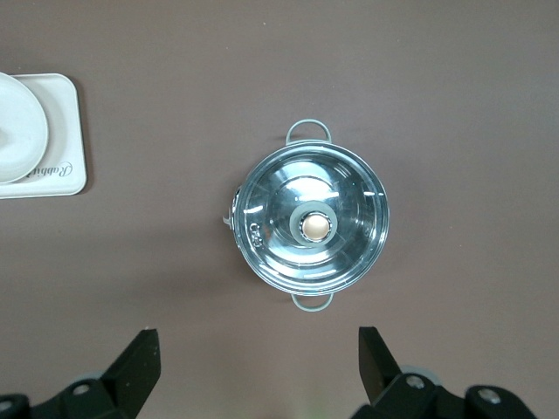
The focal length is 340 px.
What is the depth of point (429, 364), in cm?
69.8
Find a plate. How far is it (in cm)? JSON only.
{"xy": [24, 127], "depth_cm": 62.2}
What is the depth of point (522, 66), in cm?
63.2
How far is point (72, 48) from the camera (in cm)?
61.1
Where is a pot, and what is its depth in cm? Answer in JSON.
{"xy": [307, 220], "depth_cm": 47.2}
